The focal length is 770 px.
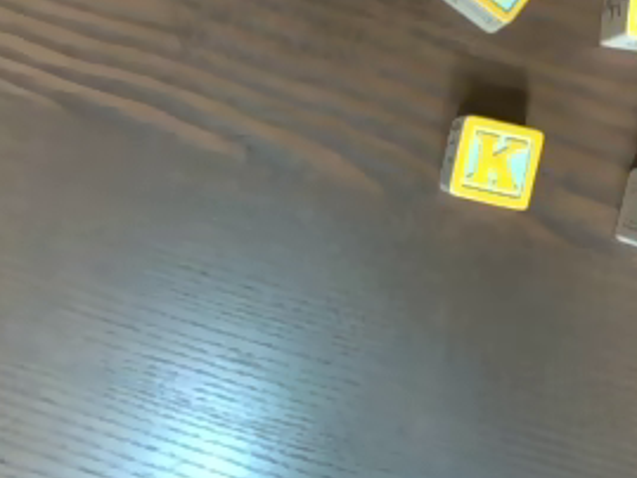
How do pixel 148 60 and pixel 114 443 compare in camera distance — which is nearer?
pixel 148 60

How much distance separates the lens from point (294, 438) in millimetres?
329

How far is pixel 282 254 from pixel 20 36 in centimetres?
14.0

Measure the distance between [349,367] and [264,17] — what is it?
0.487ft

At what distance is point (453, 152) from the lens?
11.35 inches

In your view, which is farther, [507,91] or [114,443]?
[114,443]

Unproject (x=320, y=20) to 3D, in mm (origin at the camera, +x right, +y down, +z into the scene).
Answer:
(1, -89, 307)

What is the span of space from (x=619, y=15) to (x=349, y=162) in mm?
119

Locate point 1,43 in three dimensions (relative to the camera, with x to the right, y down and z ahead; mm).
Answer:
(-130, -80, 311)

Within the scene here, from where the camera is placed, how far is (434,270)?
1.046 ft

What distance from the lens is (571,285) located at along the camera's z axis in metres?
0.318

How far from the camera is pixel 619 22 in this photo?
286mm

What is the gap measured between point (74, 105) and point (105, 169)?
0.029 m

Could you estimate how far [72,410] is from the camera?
33.0cm

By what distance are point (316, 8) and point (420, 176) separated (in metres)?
0.080

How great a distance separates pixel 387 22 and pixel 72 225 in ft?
0.505

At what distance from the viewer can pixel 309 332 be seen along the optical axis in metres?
0.323

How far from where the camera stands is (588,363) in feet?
1.058

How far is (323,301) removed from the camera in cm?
32.1

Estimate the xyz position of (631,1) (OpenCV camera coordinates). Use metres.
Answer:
(0.115, -0.088, 0.275)
